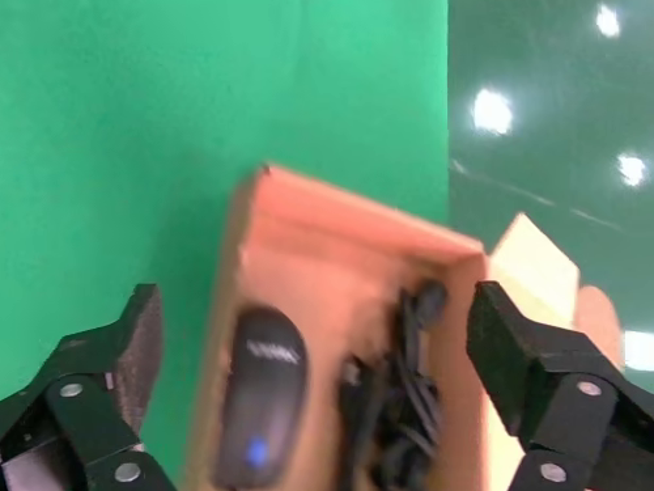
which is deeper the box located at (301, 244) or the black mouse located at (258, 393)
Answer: the box
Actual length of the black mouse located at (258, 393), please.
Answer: 102 millimeters
